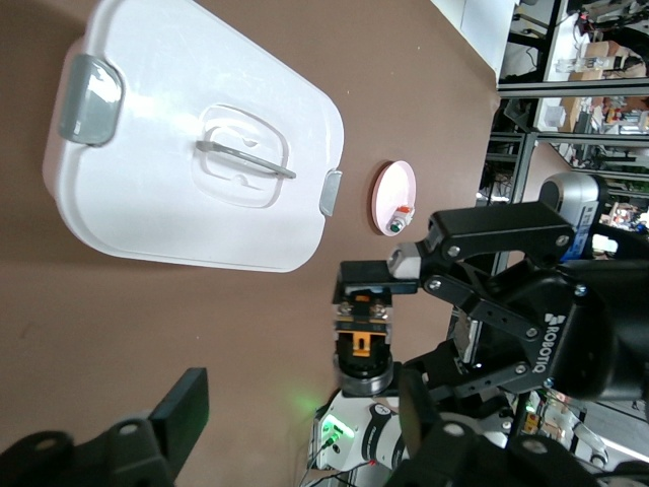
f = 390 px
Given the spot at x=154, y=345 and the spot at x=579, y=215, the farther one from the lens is the spot at x=154, y=345.
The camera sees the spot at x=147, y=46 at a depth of 317 mm.
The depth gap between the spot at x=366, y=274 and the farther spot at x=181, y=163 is 178 mm.
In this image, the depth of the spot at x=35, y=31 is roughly 381 mm.
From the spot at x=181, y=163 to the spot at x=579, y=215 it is 325 mm.
